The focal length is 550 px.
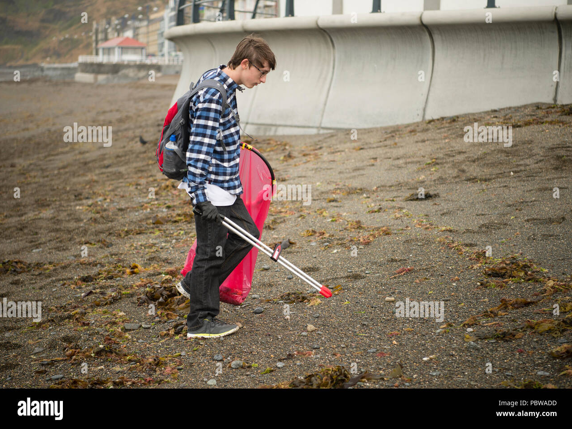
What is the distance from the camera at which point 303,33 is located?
1178 centimetres

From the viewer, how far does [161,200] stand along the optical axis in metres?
8.68

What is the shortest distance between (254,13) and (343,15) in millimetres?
4250

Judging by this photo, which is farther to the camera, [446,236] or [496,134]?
[496,134]

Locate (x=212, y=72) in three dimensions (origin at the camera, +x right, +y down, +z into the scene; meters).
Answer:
(-0.47, -0.90, 3.51)

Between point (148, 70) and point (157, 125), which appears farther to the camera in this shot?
point (148, 70)

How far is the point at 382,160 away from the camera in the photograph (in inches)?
337

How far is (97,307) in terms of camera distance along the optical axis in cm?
476

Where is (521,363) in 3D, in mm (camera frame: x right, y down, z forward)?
(1338, 847, 3132)

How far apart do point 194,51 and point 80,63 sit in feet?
134

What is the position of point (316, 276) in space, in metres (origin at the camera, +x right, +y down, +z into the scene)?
(0.27, 0.56, 4.91)

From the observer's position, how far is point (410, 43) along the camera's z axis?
10.5 meters

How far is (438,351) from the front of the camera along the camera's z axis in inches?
134

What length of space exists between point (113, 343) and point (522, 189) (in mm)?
4707

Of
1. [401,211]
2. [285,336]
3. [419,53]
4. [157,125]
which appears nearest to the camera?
[285,336]

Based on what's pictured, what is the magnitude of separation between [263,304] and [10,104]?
28537 millimetres

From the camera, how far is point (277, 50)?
12.4 metres

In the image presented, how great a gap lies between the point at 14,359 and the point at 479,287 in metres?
3.45

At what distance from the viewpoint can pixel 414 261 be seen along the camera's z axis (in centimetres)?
492

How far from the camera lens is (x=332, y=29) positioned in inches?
442

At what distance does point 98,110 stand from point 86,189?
48.5ft

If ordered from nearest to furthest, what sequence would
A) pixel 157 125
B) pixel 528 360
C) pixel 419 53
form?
pixel 528 360
pixel 419 53
pixel 157 125

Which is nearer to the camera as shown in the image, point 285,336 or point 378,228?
point 285,336
